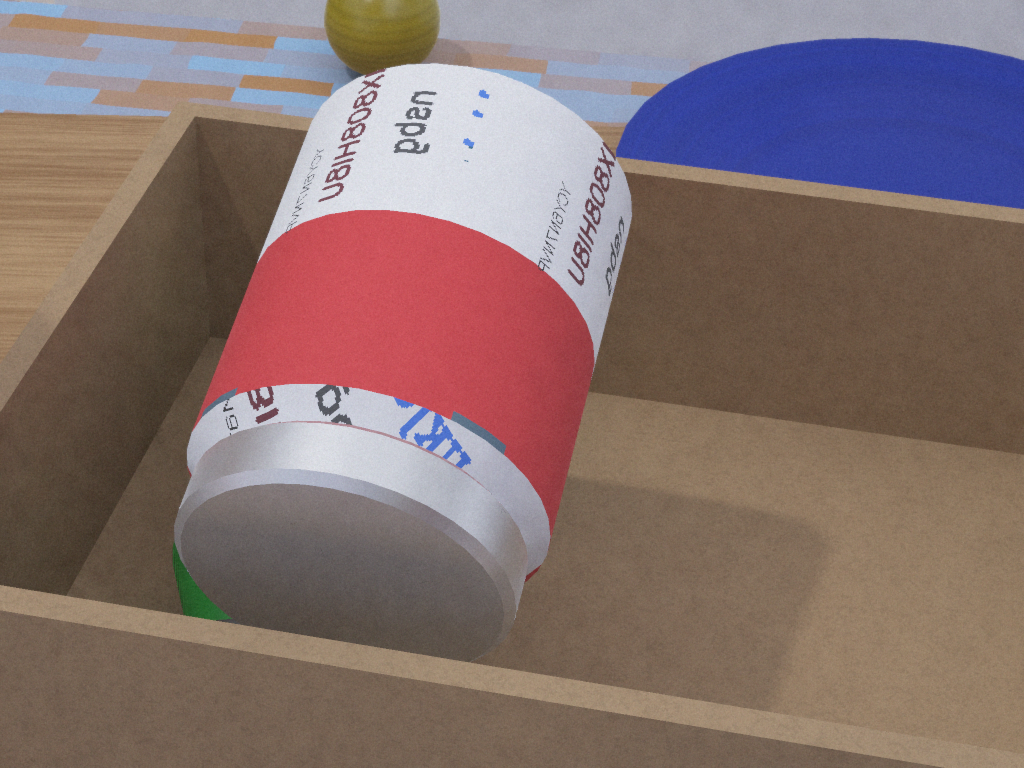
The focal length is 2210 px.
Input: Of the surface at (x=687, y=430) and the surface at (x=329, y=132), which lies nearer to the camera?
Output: surface at (x=329, y=132)
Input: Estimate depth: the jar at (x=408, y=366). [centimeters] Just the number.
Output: 42.2
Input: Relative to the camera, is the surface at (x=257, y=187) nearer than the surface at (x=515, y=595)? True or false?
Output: False.
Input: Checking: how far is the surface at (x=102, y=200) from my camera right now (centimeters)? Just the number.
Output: 69.3
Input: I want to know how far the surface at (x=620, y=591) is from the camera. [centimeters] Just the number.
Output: 54.7
